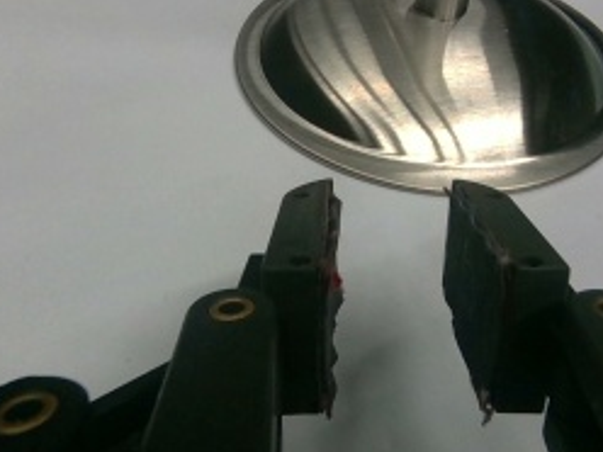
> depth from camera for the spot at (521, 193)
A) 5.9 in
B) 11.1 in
A
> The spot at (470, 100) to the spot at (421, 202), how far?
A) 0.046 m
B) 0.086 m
A
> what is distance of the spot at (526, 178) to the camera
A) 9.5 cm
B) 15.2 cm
B
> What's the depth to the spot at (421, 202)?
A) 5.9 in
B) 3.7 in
A
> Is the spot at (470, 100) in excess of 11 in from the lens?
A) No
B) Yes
A
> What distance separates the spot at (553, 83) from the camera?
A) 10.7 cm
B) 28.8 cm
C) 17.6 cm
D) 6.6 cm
C
